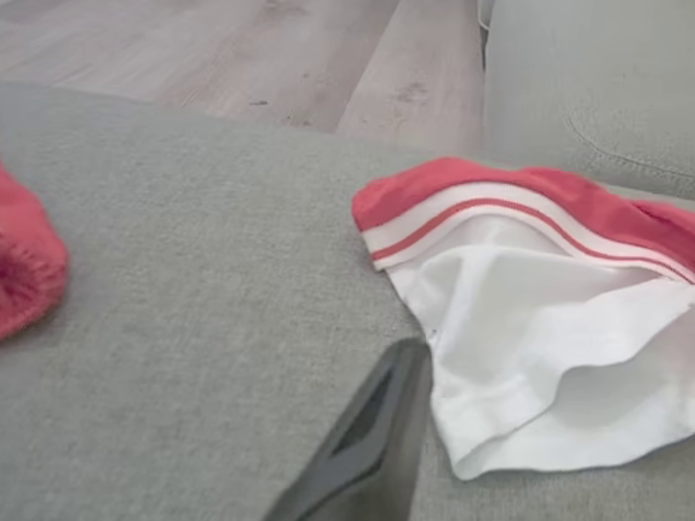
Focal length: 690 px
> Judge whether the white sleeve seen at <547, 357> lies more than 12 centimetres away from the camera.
yes
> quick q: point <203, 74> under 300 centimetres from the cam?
yes
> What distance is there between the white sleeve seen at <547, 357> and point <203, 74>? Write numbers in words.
one hundred thirty-eight centimetres
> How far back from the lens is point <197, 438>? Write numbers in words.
twenty-one centimetres
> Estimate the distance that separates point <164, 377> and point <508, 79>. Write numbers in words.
seventy-five centimetres
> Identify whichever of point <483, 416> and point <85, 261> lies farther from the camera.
point <85, 261>
